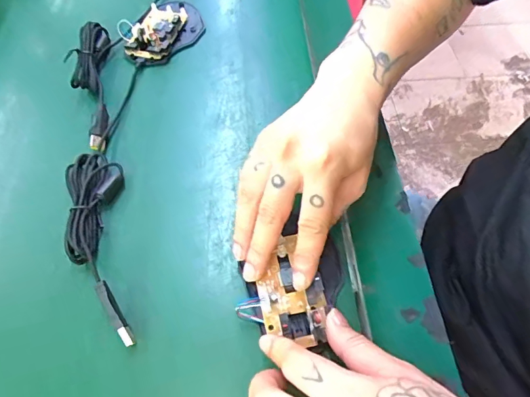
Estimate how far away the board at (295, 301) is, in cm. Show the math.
Edges: (286, 235), (307, 348)
Real size: about 7.9 cm
Apparent size = sqrt((307 - 286)^2 + (348 - 235)^2) = 115 px
Focal length: about 400 px
Depth = focal length * real size / apparent size = 400 * 7.9 / 115 = 27.5 cm
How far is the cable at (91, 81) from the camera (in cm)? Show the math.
Edges: (103, 27), (90, 147)
Real size: about 11.8 cm
Apparent size = sqrt((103 - 90)^2 + (147 - 27)^2) = 121 px
Depth = focal length * real size / apparent size = 400 * 11.8 / 121 = 39.0 cm
